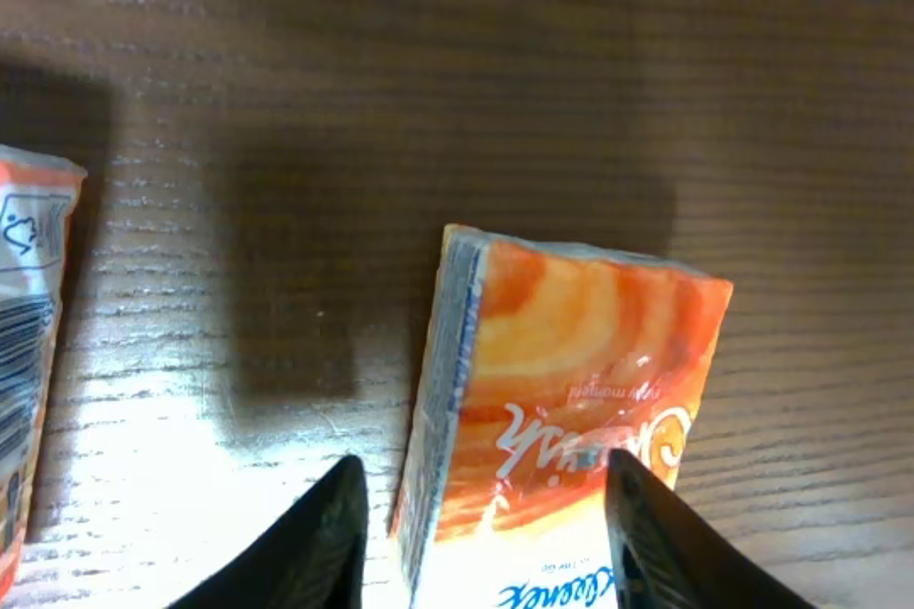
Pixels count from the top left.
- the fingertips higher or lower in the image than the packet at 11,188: Lower.
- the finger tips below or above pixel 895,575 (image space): Above.
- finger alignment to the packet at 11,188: 6.0 centimetres to the left, 5.5 centimetres up.
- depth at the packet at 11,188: 7.0 centimetres.
